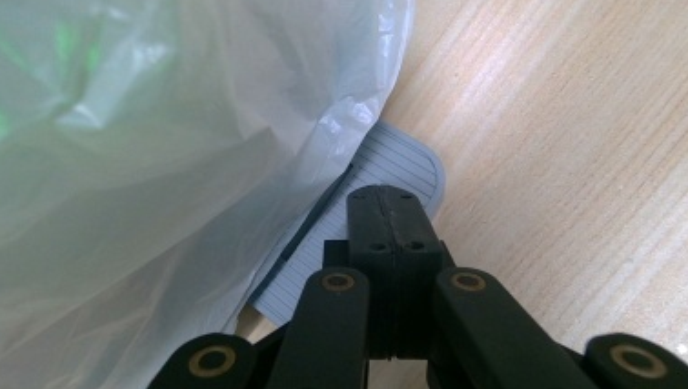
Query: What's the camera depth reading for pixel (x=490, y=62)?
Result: 0.133 m.
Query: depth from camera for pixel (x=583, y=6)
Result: 0.127 m.
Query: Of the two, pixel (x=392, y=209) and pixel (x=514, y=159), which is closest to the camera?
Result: Pixel (x=392, y=209).
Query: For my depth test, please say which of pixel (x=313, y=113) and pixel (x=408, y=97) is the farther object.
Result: Pixel (x=408, y=97).
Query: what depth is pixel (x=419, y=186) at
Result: 0.120 m.
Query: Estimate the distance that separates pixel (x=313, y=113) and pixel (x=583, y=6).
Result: 0.100 m.
